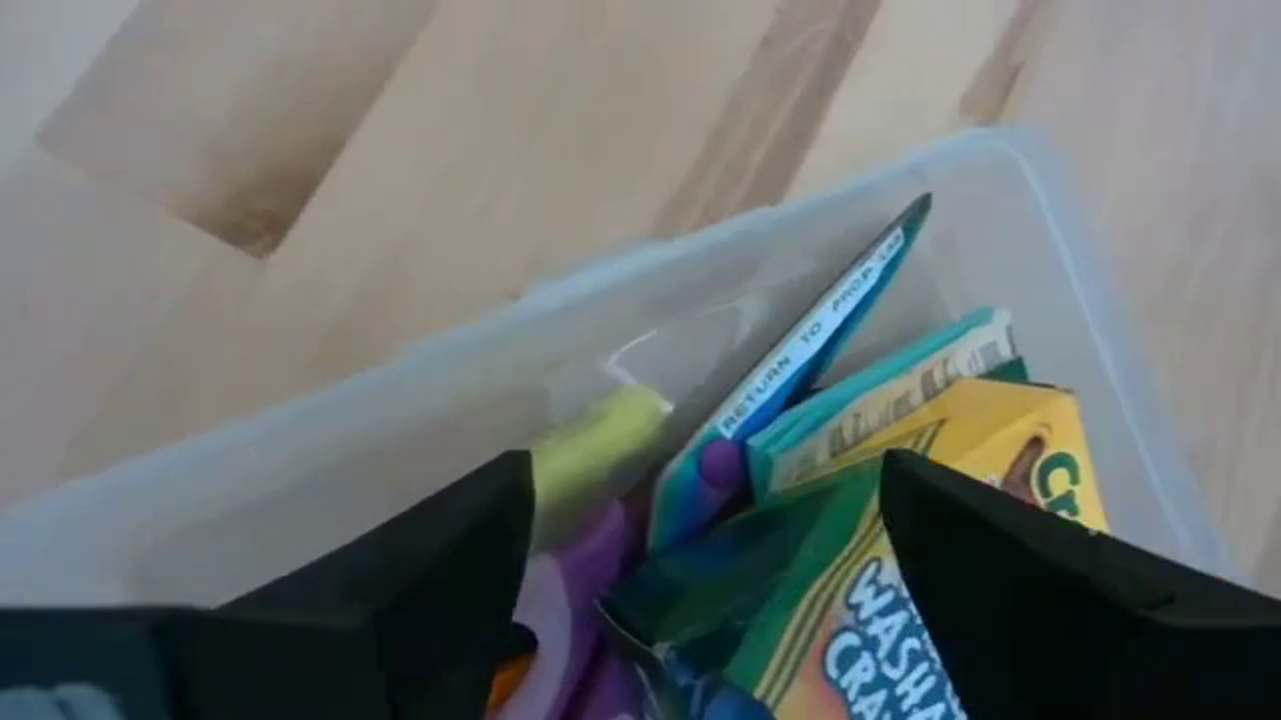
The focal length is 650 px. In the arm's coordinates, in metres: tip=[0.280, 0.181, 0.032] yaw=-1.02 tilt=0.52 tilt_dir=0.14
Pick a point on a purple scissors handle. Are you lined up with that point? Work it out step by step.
Purple scissors handle: at (581, 571)
Going straight down, the gripper lands at: (672, 466)
Error right in the picture ≈ -0.019 m
Error up in the picture ≈ -0.019 m
Picture right, in the arm's axes = (cos(yaw), sin(yaw)) = (cos(-1.02), sin(-1.02)) = (0.523, -0.852)
Picture up, in the arm's axes = (-sin(yaw), cos(yaw)) = (0.852, 0.523)
Move = error right * picture right + error up * picture up = -0.019 * (0.523, -0.852) + (-0.019) * (0.852, 0.523) = (-0.026, 0.006) m
Goal = tip + move = (0.280, 0.181) + (-0.026, 0.006) = (0.254, 0.187) m
Length of the move = sqrt((-0.026)^2 + 0.006^2) = 0.027 m
Lined up (within 0.02 m)? 0.027 >= 0.02, so no
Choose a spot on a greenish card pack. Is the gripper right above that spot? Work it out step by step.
Greenish card pack: at (879, 409)
Going straight down, the gripper lands at: (672, 466)
Error right in the picture ≈ 0.044 m
Error up in the picture ≈ 0.012 m
Picture right, in the arm's axes = (cos(yaw), sin(yaw)) = (cos(-1.02), sin(-1.02)) = (0.523, -0.852)
Picture up, in the arm's axes = (-sin(yaw), cos(yaw)) = (0.852, 0.523)
Move = error right * picture right + error up * picture up = 0.044 * (0.523, -0.852) + 0.012 * (0.852, 0.523) = (0.033, -0.031) m
Goal = tip + move = (0.280, 0.181) + (0.033, -0.031) = (0.313, 0.150) m
Length of the move = sqrt(0.033^2 + (-0.031)^2) = 0.045 m
Lined up (within 0.02 m)? 0.045 >= 0.02, so no
